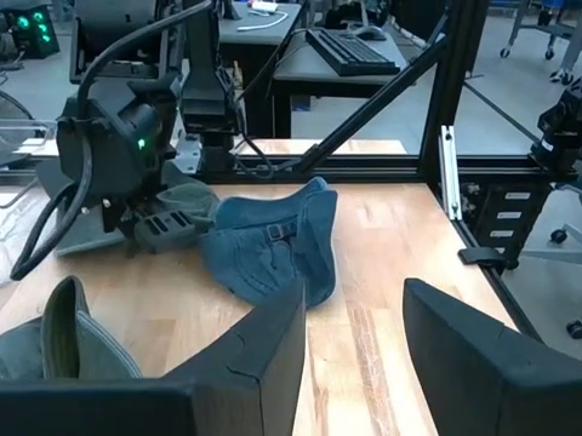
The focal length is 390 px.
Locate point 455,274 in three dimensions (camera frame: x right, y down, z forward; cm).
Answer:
(21.0, 7.2, 49.0)

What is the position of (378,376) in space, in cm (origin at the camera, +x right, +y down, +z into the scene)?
(8.5, 15.2, 37.1)

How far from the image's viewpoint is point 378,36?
1.37 metres

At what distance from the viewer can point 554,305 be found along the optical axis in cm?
154.3

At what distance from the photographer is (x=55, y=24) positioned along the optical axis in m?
4.55

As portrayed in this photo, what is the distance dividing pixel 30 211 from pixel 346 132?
0.49 metres

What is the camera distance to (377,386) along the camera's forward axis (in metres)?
0.36

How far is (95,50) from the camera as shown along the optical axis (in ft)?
1.07

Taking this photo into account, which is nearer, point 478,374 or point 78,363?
point 478,374

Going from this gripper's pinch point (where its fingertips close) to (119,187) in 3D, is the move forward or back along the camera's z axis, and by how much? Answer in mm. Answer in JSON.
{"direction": "forward", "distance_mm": 207}

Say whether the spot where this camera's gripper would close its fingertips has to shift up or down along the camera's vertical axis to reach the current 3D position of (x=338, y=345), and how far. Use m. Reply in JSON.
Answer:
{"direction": "down", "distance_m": 0.111}

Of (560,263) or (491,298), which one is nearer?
(491,298)

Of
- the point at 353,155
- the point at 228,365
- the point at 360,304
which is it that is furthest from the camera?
the point at 353,155

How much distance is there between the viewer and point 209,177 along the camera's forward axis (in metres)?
0.67

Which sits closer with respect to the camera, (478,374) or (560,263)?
(478,374)

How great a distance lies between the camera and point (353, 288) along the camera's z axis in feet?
1.54

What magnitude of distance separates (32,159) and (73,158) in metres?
0.49

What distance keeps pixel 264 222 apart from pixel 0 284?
321mm

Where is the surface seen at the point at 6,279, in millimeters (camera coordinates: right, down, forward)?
(-334, 72, 477)

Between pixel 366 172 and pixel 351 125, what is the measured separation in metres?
0.09

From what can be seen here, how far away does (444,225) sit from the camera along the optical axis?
0.58m

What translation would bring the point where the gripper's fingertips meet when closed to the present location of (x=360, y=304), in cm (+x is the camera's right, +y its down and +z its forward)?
(6.4, 7.9, 33.8)

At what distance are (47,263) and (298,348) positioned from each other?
512 mm

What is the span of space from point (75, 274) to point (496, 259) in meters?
0.53

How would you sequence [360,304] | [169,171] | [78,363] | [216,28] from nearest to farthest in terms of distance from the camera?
[78,363], [360,304], [216,28], [169,171]

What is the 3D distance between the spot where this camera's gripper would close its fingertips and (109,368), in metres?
0.28

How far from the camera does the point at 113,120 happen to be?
28.8 cm
